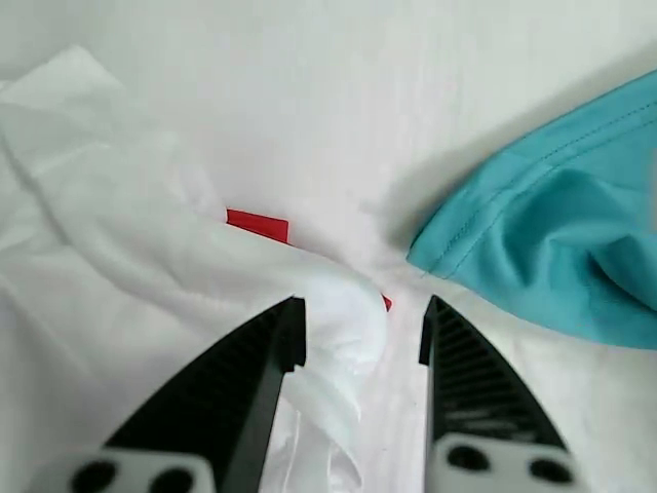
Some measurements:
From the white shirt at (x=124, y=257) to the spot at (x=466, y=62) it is 158 mm.
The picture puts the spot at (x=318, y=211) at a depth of 215 mm.
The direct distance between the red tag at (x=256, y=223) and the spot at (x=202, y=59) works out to 80 mm.
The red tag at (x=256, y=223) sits 217 mm from the camera.
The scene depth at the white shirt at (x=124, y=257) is 157 mm.
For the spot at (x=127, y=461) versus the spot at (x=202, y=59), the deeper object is the spot at (x=202, y=59).
